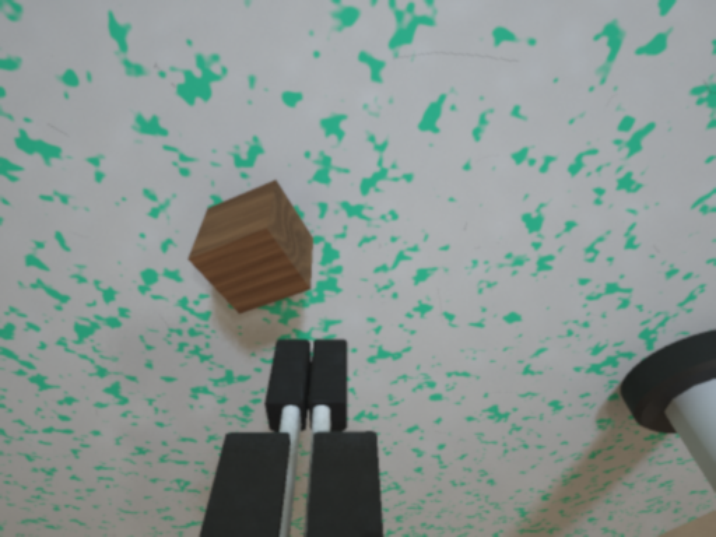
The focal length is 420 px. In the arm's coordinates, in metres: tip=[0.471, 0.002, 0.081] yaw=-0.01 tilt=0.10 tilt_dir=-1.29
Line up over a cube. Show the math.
Cube: at (255, 248)
Where the gripper would land: (317, 219)
Gap right in the picture ≈ -0.020 m
Gap up in the picture ≈ 0.011 m (measured parallel to the ground, though from here the point appears below the landing spot)
Picture right, in the arm's axes = (cos(yaw), sin(yaw)) = (cos(-0.01), sin(-0.01)) = (1.000, -0.010)
Picture up, in the arm's axes = (-sin(yaw), cos(yaw)) = (0.010, 1.000)
Move = gap right · picture right + gap up · picture up = -0.020 · (1.000, -0.010) + 0.011 · (0.010, 1.000) = (-0.020, 0.011) m
New position = tip + move = (0.471, 0.002) + (-0.020, 0.011) = (0.451, 0.013) m
Length of the move = √((-0.020)² + 0.011²) = 0.023 m
Lined up before the move (within 0.02 m)? 0.023 ≥ 0.02, so no
